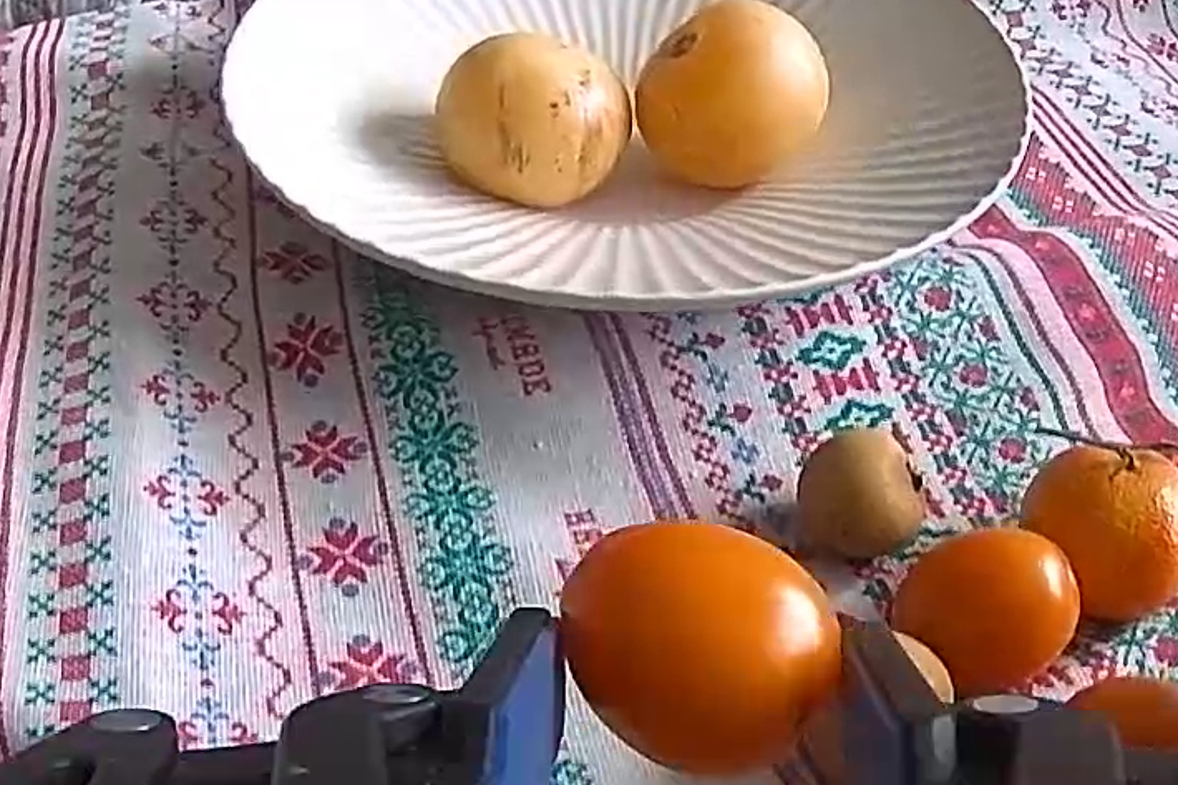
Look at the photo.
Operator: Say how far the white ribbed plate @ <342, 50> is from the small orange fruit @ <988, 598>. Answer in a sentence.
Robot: Measured in 3D, the distance from the white ribbed plate @ <342, 50> to the small orange fruit @ <988, 598> is 0.226 m.
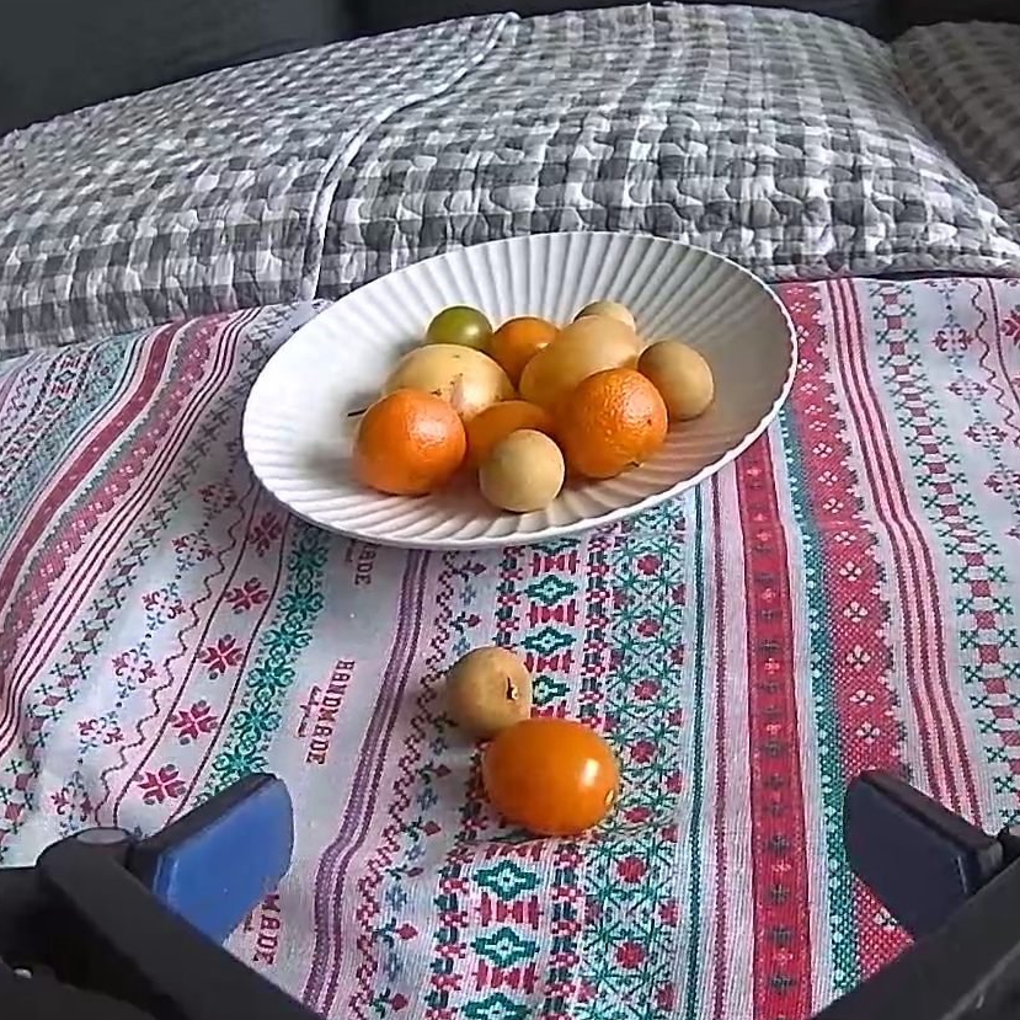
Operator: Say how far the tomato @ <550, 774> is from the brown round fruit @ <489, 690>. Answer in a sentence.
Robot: Measured in 3D, the distance from the tomato @ <550, 774> to the brown round fruit @ <489, 690> is 0.036 m.
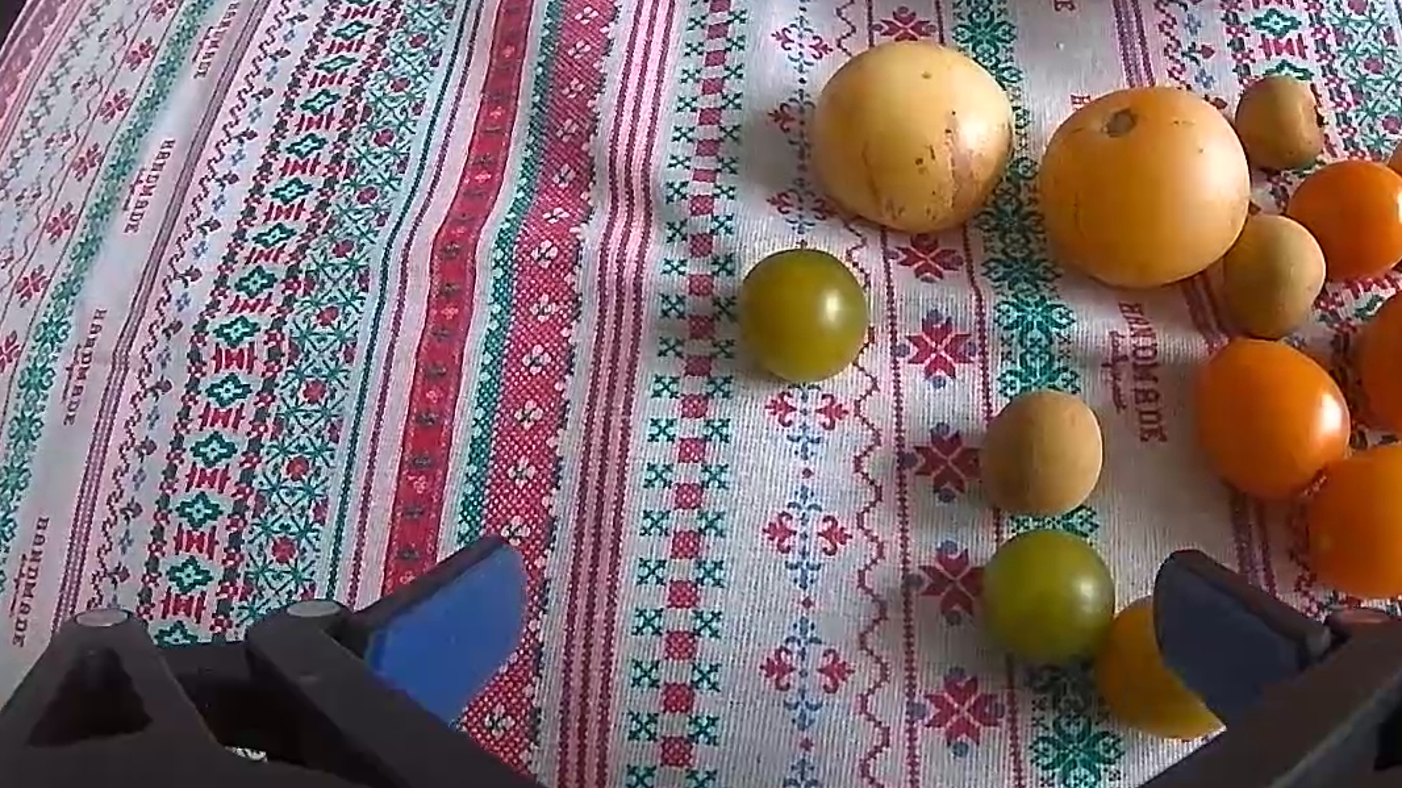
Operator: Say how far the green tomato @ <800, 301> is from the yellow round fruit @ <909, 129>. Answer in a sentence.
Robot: Measured in 3D, the distance from the green tomato @ <800, 301> to the yellow round fruit @ <909, 129> is 0.049 m.
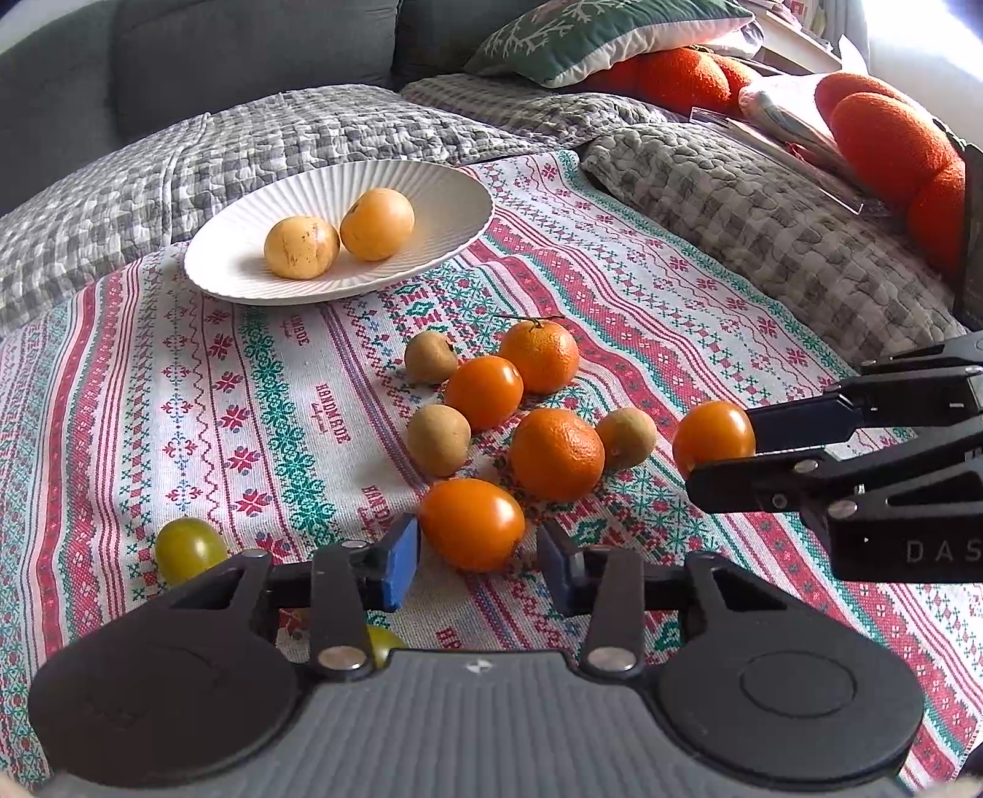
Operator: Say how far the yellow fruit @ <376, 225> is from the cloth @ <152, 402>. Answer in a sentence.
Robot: Measured in 3D, the distance from the yellow fruit @ <376, 225> to the cloth @ <152, 402> is 0.171 m.
